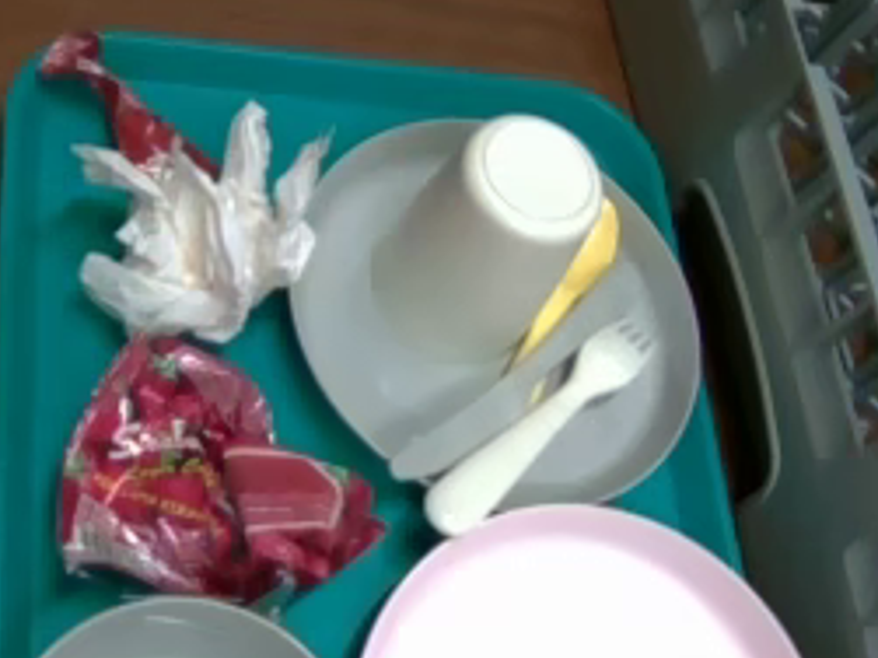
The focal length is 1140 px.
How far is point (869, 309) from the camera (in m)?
0.43
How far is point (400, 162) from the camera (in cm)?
50.7
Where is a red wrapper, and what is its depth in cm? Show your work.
Position in the image: (222, 519)
Endpoints: (70, 442), (373, 514)
Apparent span = sqrt((373 - 70)^2 + (514 - 442)^2) = 311 px
Actual span ≈ 11.3 cm
Depth = focal length * actual span / apparent span = 1140 * 11.3 / 311 = 41.4 cm
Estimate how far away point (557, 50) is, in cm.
56.9
